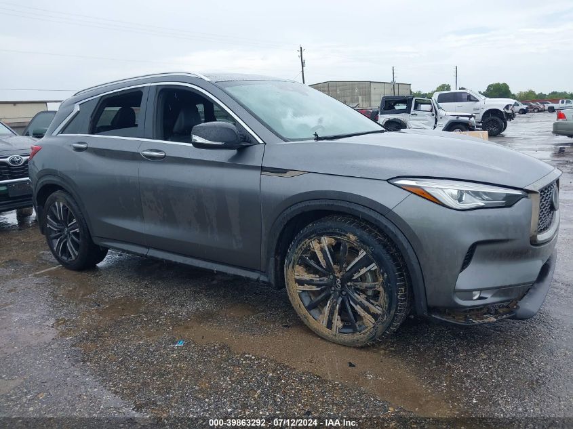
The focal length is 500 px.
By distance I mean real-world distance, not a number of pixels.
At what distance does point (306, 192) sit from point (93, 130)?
94.6 inches

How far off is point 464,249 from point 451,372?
0.74 metres

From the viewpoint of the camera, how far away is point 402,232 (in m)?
2.69

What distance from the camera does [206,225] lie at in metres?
3.52

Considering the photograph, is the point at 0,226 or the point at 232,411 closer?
the point at 232,411

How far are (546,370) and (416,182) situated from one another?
126 cm

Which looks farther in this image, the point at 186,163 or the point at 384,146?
the point at 186,163

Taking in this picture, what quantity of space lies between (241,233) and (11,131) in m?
6.83

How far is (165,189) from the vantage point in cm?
370

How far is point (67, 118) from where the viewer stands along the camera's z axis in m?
4.64

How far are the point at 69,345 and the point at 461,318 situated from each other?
2.47m

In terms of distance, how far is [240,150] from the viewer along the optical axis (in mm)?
3328

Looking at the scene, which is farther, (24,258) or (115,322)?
(24,258)

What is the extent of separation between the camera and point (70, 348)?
10.7 ft

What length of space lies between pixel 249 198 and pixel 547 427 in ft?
6.73

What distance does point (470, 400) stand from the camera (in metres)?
2.51

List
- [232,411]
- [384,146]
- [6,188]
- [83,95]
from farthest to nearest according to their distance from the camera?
1. [6,188]
2. [83,95]
3. [384,146]
4. [232,411]

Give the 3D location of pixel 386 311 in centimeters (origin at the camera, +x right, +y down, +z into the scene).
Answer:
(57, 56, 285)

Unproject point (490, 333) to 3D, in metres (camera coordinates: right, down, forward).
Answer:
(1.32, 0.77, 3.21)

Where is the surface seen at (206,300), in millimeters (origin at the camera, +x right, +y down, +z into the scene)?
(-640, 689, 3975)

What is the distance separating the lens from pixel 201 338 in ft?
10.8

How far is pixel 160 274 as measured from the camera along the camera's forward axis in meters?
4.67

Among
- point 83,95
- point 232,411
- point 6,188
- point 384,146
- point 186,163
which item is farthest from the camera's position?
point 6,188
